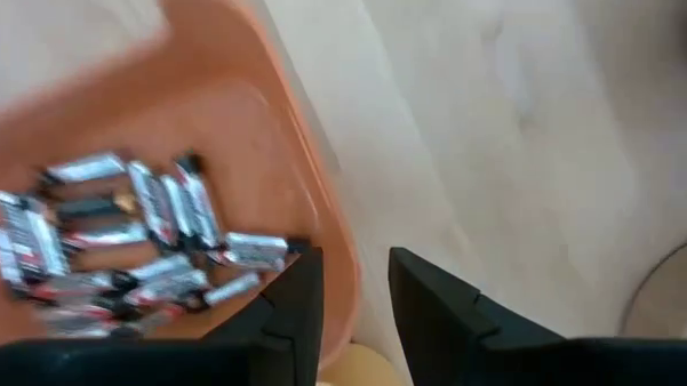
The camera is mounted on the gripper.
The separation between the fingertips and the orange tray at column 192, row 93 measures 0.139 m.
The straight-line distance between the gripper tips and the battery at column 190, row 167 is 0.124 m.
